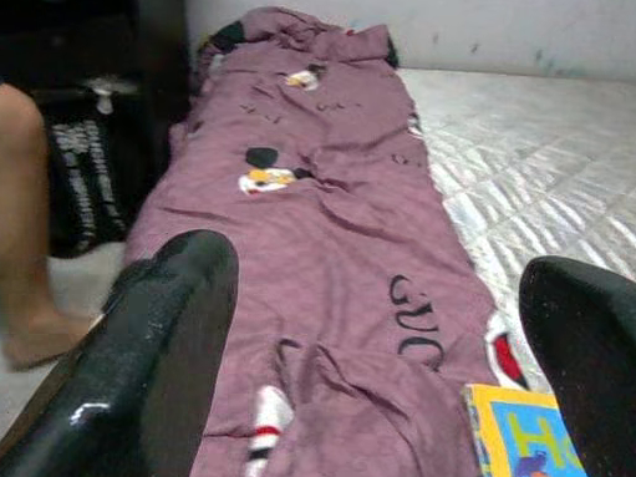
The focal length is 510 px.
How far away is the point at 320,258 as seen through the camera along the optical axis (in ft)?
1.95

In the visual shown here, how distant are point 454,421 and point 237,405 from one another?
173 mm

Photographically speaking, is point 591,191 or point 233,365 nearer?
point 233,365

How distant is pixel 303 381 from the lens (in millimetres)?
393

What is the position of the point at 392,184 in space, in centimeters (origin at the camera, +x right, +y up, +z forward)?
(10.8, 7.8, 72.5)

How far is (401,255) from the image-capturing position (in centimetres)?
58.9

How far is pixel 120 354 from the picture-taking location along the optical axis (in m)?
0.06

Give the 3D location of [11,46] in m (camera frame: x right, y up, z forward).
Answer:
(-0.602, 0.378, 1.030)

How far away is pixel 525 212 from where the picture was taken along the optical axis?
2.410 feet

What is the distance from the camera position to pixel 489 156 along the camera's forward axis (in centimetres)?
90.4

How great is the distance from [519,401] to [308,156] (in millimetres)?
505

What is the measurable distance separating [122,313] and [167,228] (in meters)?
0.60

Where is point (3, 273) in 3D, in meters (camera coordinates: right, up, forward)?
(-0.529, -0.058, 0.885)

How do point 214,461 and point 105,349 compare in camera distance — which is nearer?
point 105,349

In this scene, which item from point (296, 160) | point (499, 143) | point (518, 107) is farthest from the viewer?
point (518, 107)

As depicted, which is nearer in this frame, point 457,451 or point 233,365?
point 457,451

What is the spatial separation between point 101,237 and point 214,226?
724 millimetres

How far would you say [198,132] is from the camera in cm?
90.8

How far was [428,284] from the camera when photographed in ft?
1.77

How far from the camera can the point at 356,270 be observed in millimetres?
570

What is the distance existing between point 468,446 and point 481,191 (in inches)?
19.23

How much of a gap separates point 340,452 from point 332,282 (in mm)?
247

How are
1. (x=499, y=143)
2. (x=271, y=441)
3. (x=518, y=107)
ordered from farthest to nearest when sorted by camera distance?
(x=518, y=107), (x=499, y=143), (x=271, y=441)
